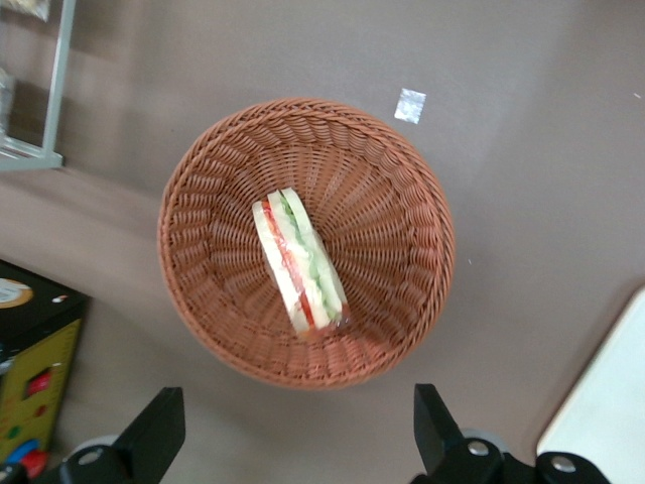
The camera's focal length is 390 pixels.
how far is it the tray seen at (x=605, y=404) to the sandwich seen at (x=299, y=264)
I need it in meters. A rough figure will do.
~0.40 m.
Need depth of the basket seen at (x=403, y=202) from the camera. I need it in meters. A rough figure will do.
~0.41 m.
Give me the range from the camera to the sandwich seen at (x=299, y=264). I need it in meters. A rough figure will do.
~0.35 m.
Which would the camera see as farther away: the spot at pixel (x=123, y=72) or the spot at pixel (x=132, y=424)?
The spot at pixel (x=123, y=72).
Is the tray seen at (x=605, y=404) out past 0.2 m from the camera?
Yes.
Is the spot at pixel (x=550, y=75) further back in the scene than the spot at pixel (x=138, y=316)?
No.
